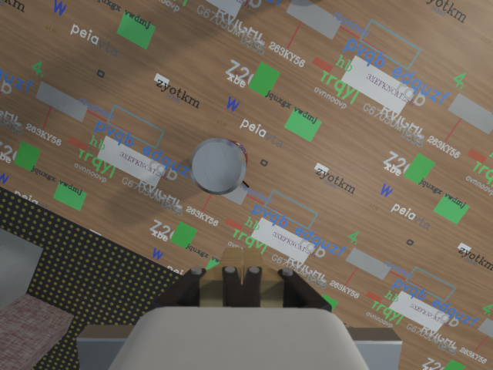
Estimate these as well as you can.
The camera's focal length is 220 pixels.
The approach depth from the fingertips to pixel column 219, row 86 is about 21.3 cm.
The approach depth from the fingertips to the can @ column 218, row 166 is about 8.0 cm.
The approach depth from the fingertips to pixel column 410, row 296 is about 20.9 cm.
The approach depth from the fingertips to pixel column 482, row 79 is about 20.3 cm.
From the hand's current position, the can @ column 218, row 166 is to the left.
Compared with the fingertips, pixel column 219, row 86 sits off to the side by 3.3 cm to the left.
